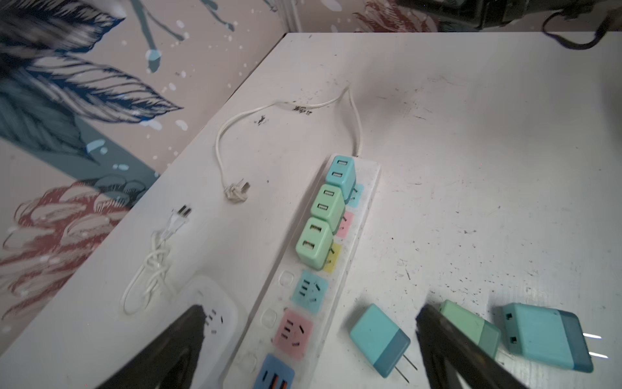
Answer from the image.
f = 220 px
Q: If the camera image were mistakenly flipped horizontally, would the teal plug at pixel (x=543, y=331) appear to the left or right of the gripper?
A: Left.
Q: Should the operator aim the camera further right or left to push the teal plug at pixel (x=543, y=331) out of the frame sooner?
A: Left.
